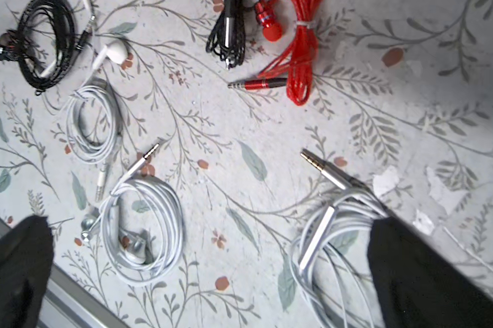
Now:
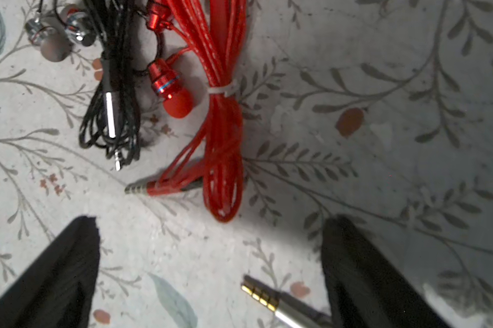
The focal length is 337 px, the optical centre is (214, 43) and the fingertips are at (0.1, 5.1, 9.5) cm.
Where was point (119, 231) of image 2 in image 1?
[220, 112]
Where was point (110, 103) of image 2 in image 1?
[228, 25]
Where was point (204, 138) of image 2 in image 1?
[289, 54]
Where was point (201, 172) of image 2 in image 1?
[285, 75]
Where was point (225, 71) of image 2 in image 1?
[309, 12]
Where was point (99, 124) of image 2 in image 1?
[219, 37]
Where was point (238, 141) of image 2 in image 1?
[312, 60]
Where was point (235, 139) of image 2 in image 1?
[310, 57]
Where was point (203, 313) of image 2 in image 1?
[272, 169]
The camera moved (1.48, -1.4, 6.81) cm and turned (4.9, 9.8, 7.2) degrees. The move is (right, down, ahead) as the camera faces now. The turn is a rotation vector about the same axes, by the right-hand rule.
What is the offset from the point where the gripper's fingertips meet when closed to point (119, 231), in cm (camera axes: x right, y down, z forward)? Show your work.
In image 1: (220, 112)
Lens distortion: small
Without the rotation = (220, 112) rotated by (-4.9, -9.8, -7.2) degrees = (172, 146)
Parallax in y = 146 - 231 = -85 px
Pixels from centre = 146 - 43 = 103 px
Depth = (focal length * move down - pixels from centre * move ahead) / parallax = (337 * (-1.4) - 103 * 6.81) / (-85) = (-471.8 - 701.43) / (-85) = -1173.23 / (-85) = 13.8 cm
Right of the camera ~ -3.9 cm
Down from the camera ~ 7.2 cm
From the fingertips = (right, down, depth) - fingertips = (-3.9, 7.2, 13.8) - (0.1, 5.1, 9.5) = (-4.0, 2.1, 4.3) cm
Is that point where the fingertips would close? no
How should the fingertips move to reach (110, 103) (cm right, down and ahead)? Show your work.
In image 1: (228, 25)
Lens distortion: small
Without the rotation = (228, 25) rotated by (-4.9, -9.8, -7.2) degrees = (170, 56)
Parallax in x = 170 - 110 = 60 px
Pixels from centre = 170 - 214 = -44 px
Depth = (focal length * move right - pixels from centre * move ahead) / parallax = (337 * 1.48 - (-44) * 6.81) / 60 = (498.76 - (-299.64)) / 60 = 798.4 / 60 = 13.3 cm
Right of the camera ~ -4.1 cm
Down from the camera ~ 2.2 cm
From the fingertips = (right, down, depth) - fingertips = (-4.1, 2.2, 13.3) - (0.1, 5.1, 9.5) = (-4.2, -2.9, 3.8) cm
Is that point where the fingertips would close? no
